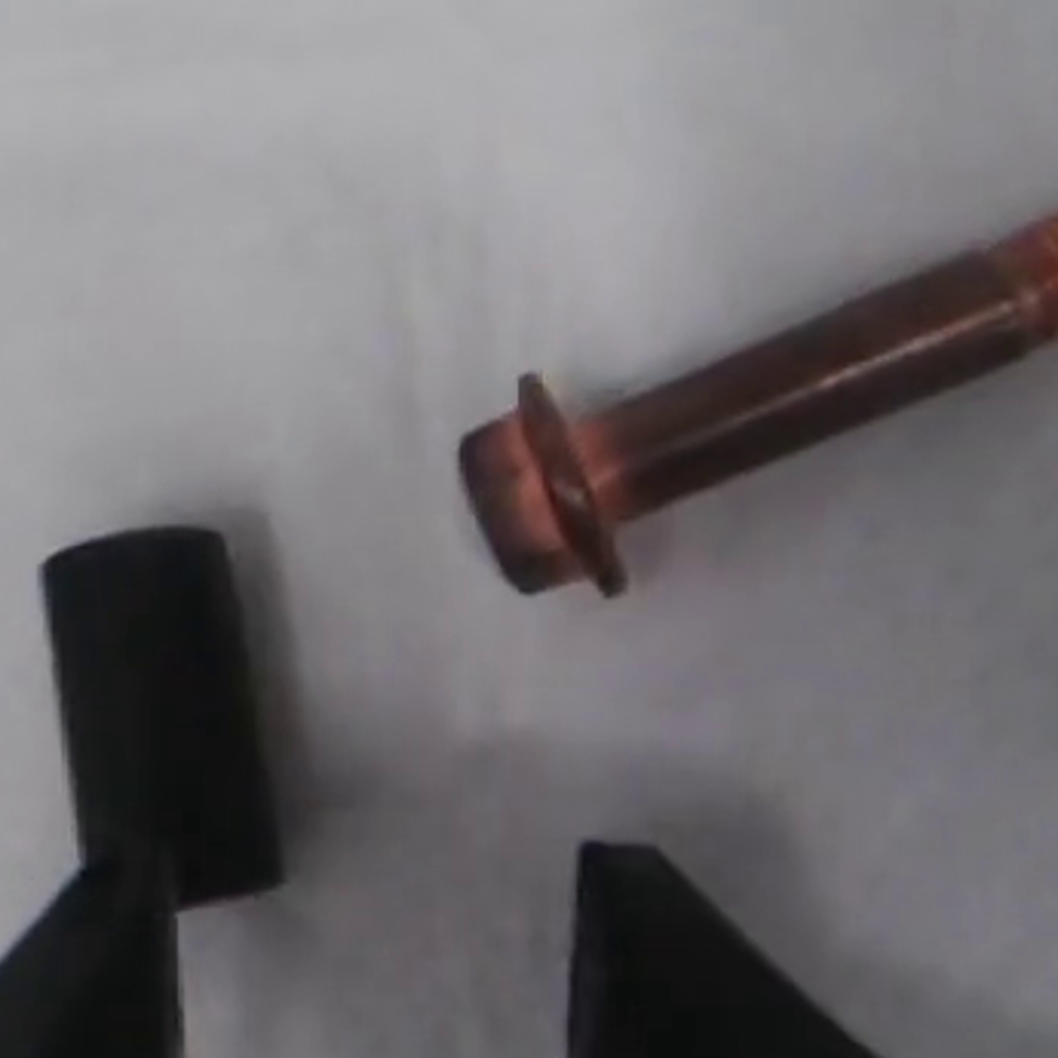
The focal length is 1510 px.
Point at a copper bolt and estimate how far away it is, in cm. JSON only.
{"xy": [844, 366], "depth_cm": 13.2}
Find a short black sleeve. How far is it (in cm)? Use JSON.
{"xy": [167, 703], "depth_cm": 14.3}
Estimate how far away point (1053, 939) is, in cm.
12.8
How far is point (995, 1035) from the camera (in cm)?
12.8
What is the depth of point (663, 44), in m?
0.15
